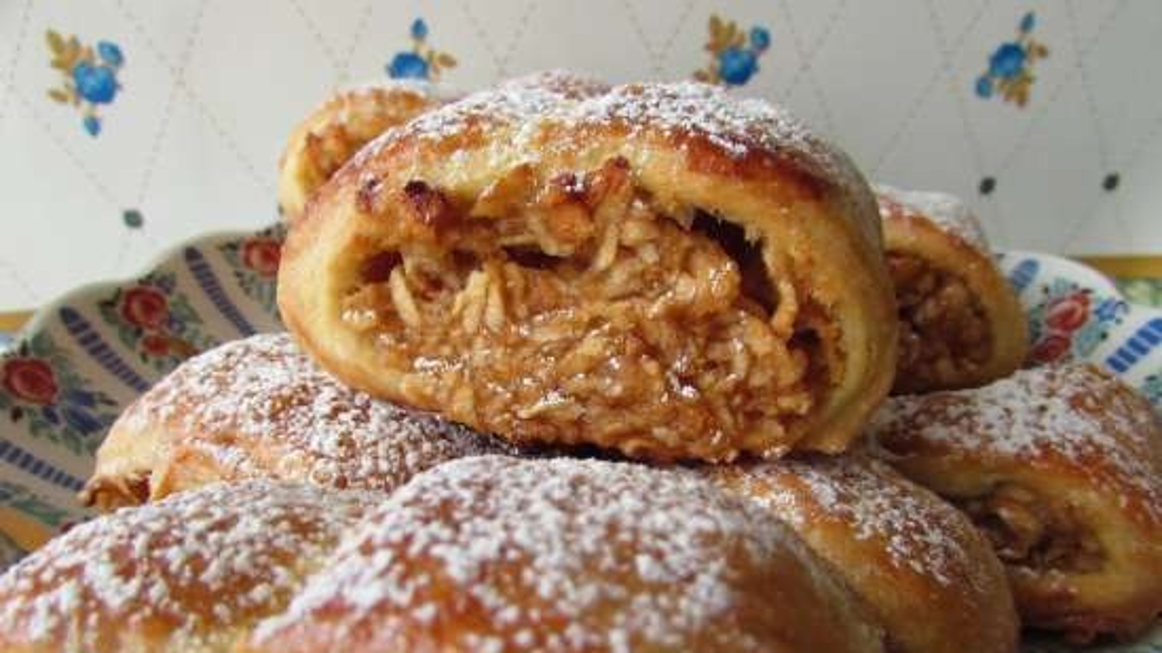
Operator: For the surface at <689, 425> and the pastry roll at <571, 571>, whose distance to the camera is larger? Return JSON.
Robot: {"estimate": "surface at <689, 425>"}
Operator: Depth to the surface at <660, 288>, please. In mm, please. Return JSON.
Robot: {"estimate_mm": 245}
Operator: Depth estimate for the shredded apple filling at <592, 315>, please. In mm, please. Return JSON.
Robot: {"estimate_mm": 245}
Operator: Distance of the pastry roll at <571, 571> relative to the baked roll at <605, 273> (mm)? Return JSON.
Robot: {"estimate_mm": 67}
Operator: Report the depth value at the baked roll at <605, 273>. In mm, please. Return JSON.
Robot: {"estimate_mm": 245}
